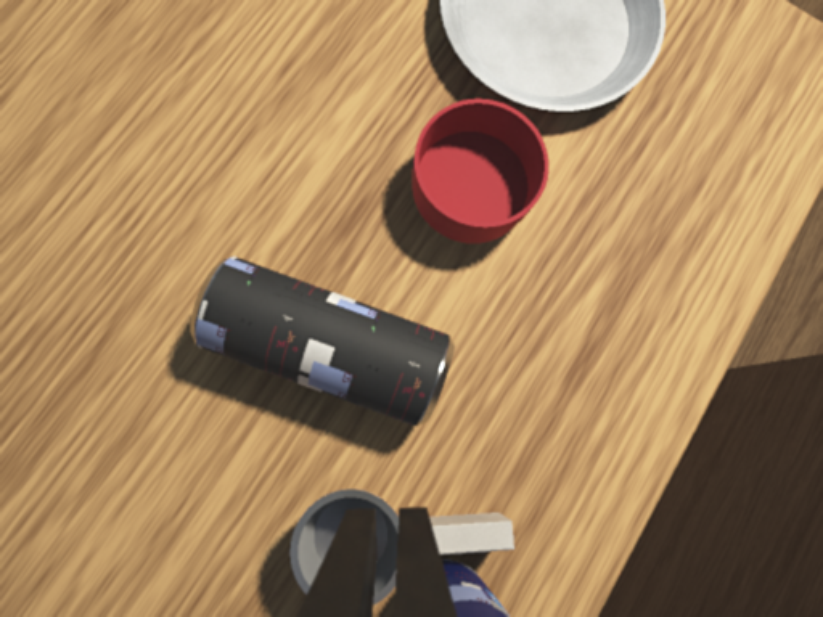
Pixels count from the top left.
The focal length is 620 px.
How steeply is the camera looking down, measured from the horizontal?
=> around 78 degrees
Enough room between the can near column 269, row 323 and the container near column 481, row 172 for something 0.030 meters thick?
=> yes
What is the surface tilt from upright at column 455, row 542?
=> around 90 degrees
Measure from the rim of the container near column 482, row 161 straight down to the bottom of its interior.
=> around 0.033 meters
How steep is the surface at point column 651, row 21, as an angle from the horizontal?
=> around 46 degrees
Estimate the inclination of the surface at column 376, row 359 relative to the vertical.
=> around 85 degrees
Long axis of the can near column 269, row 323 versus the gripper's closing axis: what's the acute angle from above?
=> around 21 degrees
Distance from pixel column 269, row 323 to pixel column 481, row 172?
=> around 0.166 meters
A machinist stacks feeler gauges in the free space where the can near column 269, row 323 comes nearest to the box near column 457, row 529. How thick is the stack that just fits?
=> around 0.050 meters
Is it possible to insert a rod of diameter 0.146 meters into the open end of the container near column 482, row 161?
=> no
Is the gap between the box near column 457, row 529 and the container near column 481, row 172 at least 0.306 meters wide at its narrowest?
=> no
